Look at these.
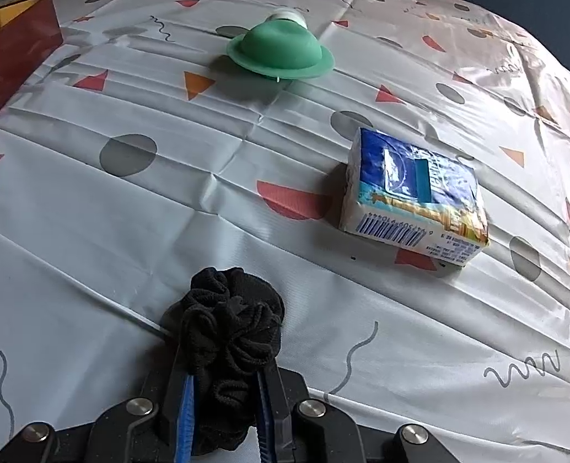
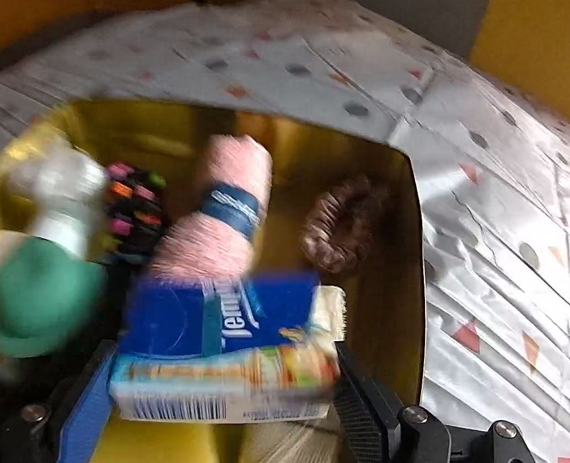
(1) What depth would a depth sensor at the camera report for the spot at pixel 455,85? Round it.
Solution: about 42 centimeters
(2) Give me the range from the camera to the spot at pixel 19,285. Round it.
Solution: about 12 centimeters
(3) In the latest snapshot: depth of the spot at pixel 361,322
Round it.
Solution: about 18 centimeters
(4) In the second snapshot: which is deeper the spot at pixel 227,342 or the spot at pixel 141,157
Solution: the spot at pixel 141,157
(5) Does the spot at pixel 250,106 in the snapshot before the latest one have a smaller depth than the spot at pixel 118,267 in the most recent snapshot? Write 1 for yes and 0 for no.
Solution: 0
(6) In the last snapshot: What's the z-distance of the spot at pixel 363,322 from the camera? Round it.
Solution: about 18 centimeters
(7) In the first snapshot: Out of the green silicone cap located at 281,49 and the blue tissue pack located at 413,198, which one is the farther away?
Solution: the green silicone cap
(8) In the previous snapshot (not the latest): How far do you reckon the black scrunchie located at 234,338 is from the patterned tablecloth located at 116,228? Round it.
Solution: about 8 centimeters
